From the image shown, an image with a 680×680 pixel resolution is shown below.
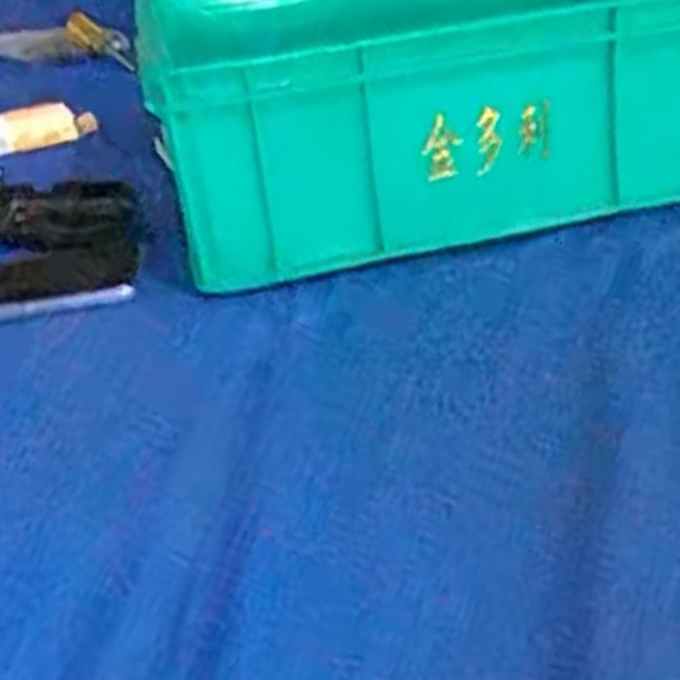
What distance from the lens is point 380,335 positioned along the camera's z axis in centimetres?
71.9

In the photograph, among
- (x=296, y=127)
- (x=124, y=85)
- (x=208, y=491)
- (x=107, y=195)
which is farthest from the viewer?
(x=124, y=85)

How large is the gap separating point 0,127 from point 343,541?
0.559 meters

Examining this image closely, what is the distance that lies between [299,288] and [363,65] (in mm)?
149

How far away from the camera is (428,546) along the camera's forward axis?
727 millimetres

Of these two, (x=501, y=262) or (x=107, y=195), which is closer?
(x=501, y=262)

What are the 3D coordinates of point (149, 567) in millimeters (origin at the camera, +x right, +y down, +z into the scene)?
(-126, 151, 758)

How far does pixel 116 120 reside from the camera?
131.3 centimetres

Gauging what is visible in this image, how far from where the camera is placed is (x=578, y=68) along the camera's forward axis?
686 mm

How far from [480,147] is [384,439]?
199 millimetres

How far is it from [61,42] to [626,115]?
3.056 ft

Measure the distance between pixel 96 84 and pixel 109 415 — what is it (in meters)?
0.725

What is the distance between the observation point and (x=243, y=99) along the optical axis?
2.104 ft

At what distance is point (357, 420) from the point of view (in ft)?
2.365

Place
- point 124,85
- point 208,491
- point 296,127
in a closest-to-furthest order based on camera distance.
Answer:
1. point 296,127
2. point 208,491
3. point 124,85

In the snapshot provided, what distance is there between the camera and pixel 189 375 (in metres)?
0.723

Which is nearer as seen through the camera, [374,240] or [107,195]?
[374,240]

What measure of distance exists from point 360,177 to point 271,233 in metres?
0.066

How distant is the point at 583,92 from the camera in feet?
2.268

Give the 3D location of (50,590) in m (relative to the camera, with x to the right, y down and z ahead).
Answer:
(-0.192, 0.166, 0.765)

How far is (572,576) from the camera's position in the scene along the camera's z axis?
0.701 m

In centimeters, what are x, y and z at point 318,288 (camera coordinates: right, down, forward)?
(-1.4, -3.3, 71.0)

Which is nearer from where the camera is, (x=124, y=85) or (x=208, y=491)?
(x=208, y=491)
